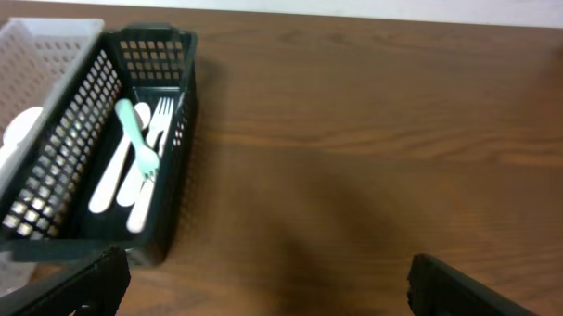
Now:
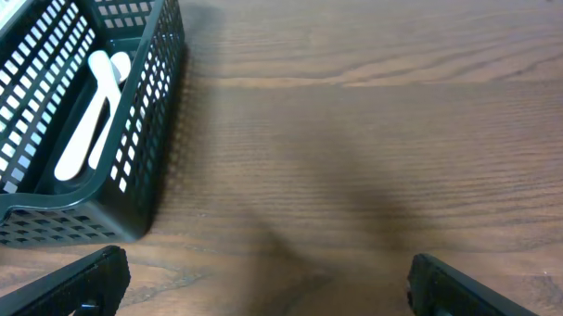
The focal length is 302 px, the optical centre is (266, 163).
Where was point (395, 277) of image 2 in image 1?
[343, 308]
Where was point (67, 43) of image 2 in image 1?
[101, 94]
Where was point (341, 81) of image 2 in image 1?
[320, 146]
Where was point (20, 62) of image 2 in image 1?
[70, 117]
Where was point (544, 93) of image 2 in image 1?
[469, 171]
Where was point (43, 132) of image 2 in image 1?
[79, 171]
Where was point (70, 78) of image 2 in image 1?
[102, 123]
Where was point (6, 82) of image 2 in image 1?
[60, 134]
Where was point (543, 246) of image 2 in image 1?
hidden
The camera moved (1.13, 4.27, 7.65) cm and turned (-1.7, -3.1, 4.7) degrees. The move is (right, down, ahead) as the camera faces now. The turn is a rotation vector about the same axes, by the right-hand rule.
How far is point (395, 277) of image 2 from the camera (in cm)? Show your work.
Match in image 1: (343, 308)
Lens distortion: small
With the camera's turn undone = (343, 308) rotated by (1.7, 3.1, -4.7) degrees = (371, 292)
Shift in x = 371 - 395 = -24 px
Pixels from centre = 371 - 266 = 105 px
Depth = (focal length * move right - pixels from centre * move ahead) / shift = (302 * 1.13 - 105 * 7.65) / (-24) = (341.26 - 803.25) / (-24) = -461.99 / (-24) = 19.2 cm
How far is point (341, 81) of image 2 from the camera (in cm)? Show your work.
Match in image 1: (320, 146)
Lens distortion: small
With the camera's turn undone = (320, 146) rotated by (1.7, 3.1, -4.7) degrees = (335, 132)
Shift in y = 132 - 81 = 51 px
Pixels from centre = 132 - 163 = -31 px
Depth = (focal length * move down - pixels from centre * move ahead) / shift = (302 * 4.27 - (-31) * 7.65) / 51 = (1289.54 - (-237.15)) / 51 = 1526.69 / 51 = 29.9 cm
